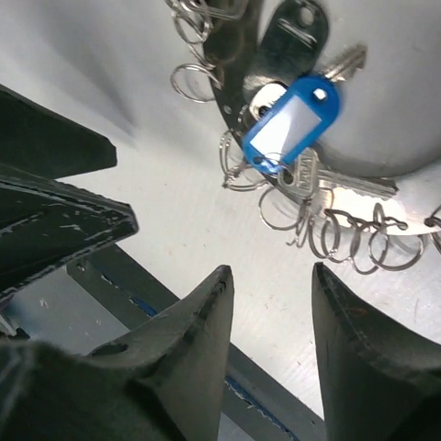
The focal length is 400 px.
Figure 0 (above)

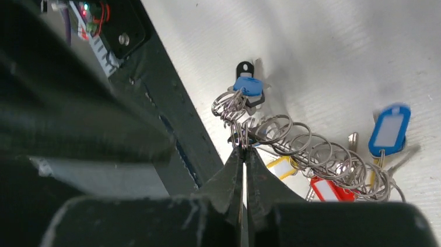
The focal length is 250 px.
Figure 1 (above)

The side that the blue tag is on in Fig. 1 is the right.
